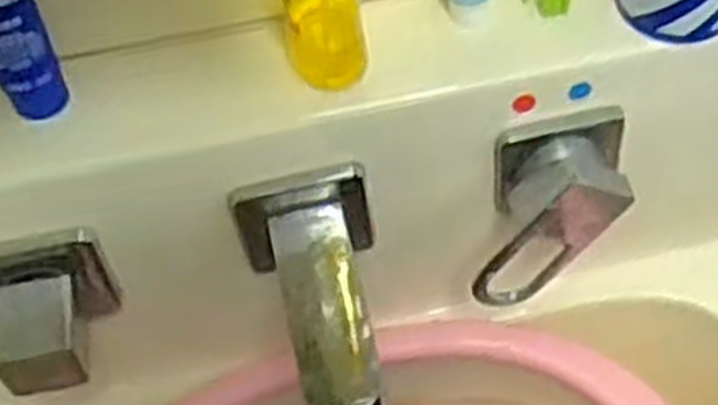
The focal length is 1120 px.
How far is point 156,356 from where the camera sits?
24.15 inches

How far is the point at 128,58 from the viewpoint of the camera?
549 millimetres

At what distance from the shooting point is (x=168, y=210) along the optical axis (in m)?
0.60

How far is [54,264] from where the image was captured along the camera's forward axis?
0.51m

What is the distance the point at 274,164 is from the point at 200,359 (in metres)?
0.12

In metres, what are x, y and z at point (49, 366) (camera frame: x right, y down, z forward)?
(-0.129, 0.069, 0.485)

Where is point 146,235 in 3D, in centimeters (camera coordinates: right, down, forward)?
(-11.0, 1.7, 60.0)

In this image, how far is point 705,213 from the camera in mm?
645

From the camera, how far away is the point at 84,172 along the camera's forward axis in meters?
0.57

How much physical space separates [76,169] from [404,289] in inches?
6.88

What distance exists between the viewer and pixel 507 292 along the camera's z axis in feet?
1.75

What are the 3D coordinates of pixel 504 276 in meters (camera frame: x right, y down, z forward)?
(0.069, 0.035, 0.529)

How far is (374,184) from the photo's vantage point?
57.5cm

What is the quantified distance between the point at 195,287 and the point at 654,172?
0.901 feet

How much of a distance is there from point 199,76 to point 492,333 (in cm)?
19.9

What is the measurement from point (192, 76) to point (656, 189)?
0.28 m

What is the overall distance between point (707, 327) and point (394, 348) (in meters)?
0.18

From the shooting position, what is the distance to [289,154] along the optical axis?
58.4 centimetres
